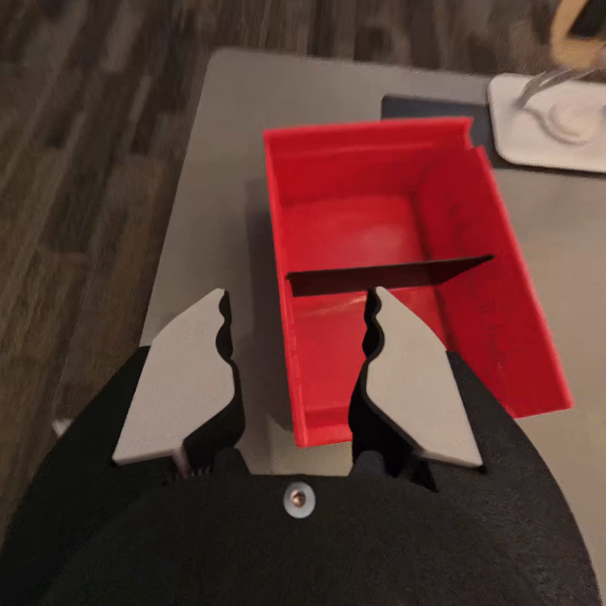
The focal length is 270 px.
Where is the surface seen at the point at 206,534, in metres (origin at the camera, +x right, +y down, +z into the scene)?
(-0.016, 0.038, 0.044)

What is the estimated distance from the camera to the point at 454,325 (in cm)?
31.9

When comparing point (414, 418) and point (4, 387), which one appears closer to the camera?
point (414, 418)

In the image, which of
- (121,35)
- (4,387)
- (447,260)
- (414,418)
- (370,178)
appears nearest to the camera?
(414,418)

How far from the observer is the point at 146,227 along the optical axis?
3.757ft

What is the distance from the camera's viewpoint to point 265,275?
0.335 metres

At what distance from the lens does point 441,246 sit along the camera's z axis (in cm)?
33.0

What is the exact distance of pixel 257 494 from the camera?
0.049 meters

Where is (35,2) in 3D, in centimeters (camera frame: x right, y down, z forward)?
(-145.9, -164.1, 152.3)

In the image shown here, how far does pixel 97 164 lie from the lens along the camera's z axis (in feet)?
4.030

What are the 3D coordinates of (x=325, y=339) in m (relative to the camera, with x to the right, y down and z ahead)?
(0.026, 0.042, 0.313)

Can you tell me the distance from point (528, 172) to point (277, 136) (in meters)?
0.369

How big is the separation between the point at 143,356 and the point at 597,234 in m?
0.539

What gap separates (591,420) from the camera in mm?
301

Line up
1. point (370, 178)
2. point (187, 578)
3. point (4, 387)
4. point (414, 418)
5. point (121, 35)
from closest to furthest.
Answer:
point (187, 578) → point (414, 418) → point (370, 178) → point (4, 387) → point (121, 35)

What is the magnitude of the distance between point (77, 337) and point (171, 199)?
0.660 metres

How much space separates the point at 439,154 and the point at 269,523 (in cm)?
37.5

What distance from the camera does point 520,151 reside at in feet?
1.308

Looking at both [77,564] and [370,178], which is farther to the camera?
[370,178]

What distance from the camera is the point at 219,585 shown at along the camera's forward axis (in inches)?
1.54

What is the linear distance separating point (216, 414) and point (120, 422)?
0.023 metres

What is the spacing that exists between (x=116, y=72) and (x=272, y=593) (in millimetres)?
2031

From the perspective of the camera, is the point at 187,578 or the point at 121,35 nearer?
the point at 187,578
